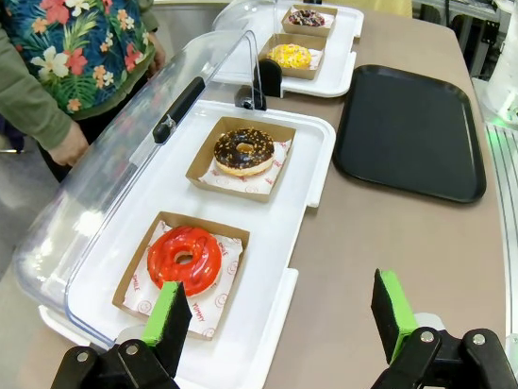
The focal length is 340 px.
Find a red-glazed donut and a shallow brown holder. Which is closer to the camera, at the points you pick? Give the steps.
Red-glazed donut: pixel (181, 242), depth ≈ 40.7 cm
Shallow brown holder: pixel (279, 133), depth ≈ 55.4 cm
Depths: 40.7 < 55.4
Closer: red-glazed donut
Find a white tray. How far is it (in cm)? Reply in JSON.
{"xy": [223, 369], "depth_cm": 33.7}
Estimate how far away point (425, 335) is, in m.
0.094
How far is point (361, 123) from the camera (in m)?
0.588
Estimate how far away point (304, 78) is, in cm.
66.8
